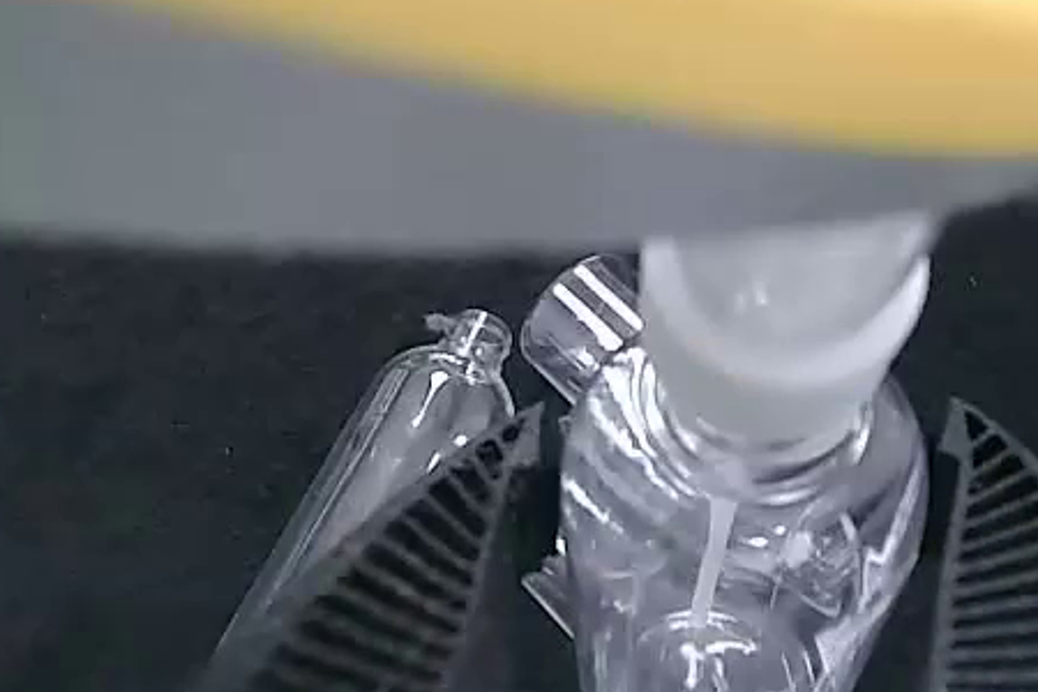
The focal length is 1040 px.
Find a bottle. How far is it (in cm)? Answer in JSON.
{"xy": [746, 480], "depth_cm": 10.5}
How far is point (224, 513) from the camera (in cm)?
28.1
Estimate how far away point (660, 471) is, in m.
0.11
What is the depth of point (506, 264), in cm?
33.7
